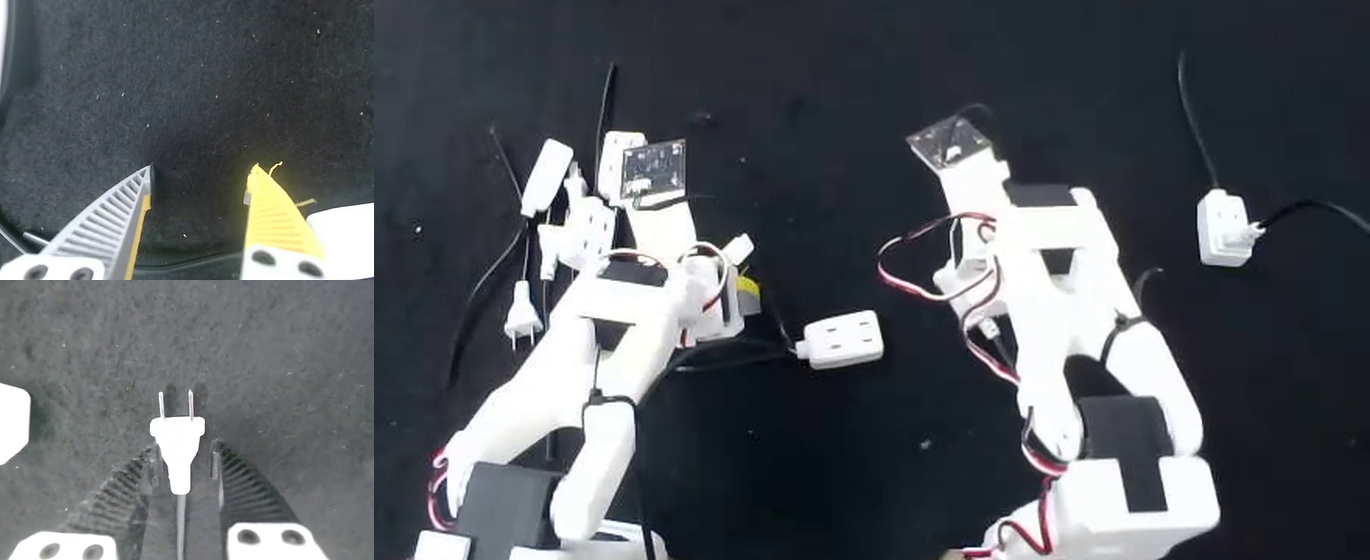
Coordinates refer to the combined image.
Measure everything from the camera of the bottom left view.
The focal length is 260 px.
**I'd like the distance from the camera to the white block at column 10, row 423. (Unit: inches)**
4.6

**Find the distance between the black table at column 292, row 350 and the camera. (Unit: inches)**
4.5

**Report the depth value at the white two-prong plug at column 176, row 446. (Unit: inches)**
4.5

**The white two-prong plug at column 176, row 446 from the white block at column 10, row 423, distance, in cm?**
7.3

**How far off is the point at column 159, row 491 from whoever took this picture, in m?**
0.140

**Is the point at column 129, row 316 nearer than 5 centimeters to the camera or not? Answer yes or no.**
No

